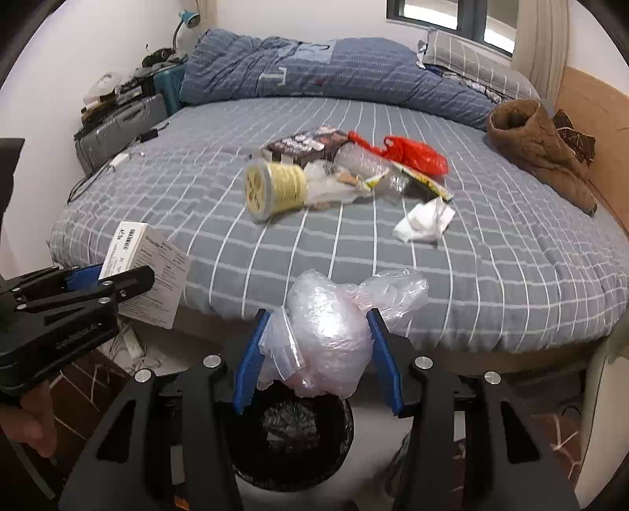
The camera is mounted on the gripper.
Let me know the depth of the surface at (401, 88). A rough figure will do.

77 cm from the camera.

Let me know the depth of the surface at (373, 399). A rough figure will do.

62 cm from the camera.

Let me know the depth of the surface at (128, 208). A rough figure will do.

36 cm from the camera.

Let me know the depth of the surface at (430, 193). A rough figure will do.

35 cm from the camera.

